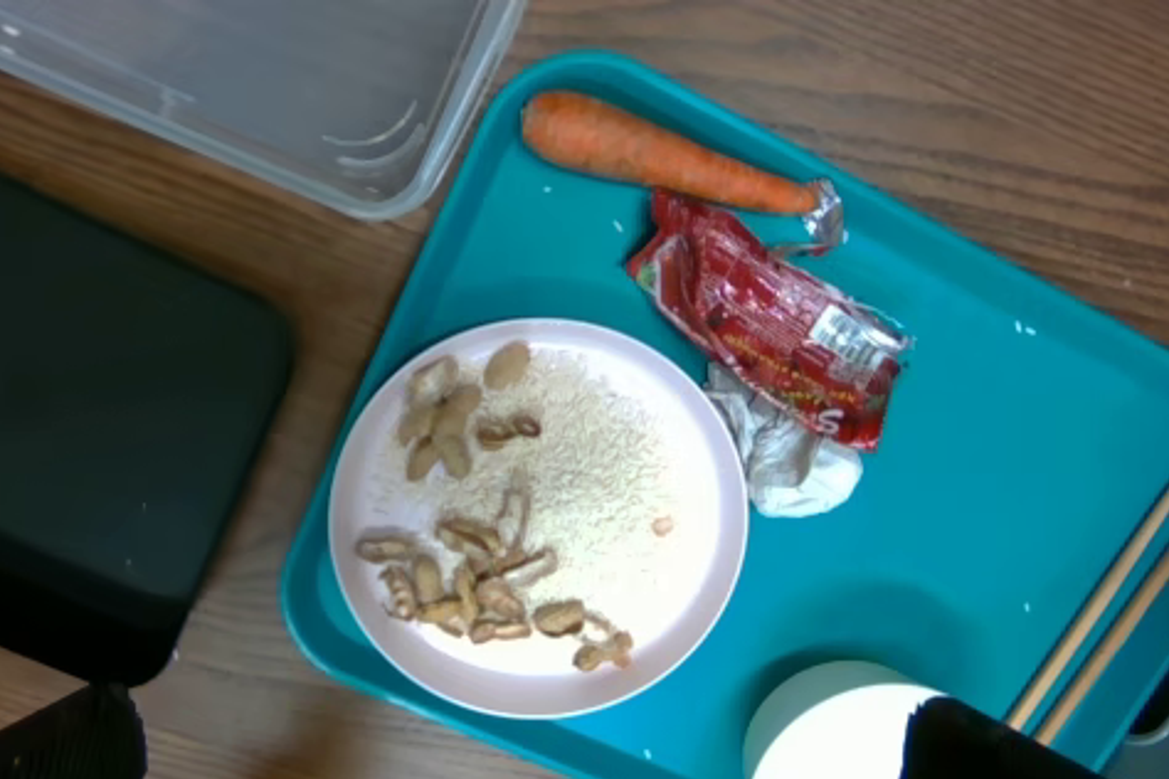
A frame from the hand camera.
Would a finger opening of 1 inch be too small for the red wrapper at pixel x=773, y=321?
(1) Yes
(2) No
1
To sit in the horizontal centre of the image, should the red wrapper at pixel x=773, y=321 move right or left?
(1) right
(2) left
2
In comparison with the small white bowl at pixel x=827, y=730, is the carrot at pixel x=585, y=134 positioned left or right in the photo?
(1) right
(2) left
2
Someone wants to drag the teal tray at pixel x=1051, y=415 to the small white bowl at pixel x=827, y=730. Do they drag it right or left in the picture?
(1) right
(2) left
2
If the robot picked up the red wrapper at pixel x=773, y=321 and carried it over to the small white bowl at pixel x=827, y=730, would it move up or down in the image?
(1) up
(2) down
2
